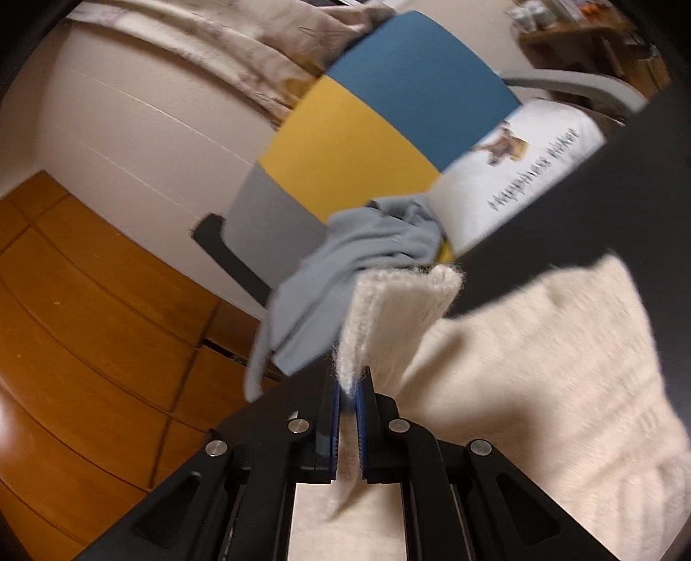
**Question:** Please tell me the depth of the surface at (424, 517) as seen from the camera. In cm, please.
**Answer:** 4 cm

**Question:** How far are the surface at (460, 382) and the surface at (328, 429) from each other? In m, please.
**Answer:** 0.16 m

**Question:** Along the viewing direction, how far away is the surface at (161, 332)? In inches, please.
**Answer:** 42 in

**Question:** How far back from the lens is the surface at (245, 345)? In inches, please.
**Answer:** 53 in

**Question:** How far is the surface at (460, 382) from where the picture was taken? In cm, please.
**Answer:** 20 cm

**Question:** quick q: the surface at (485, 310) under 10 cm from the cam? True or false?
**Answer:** false

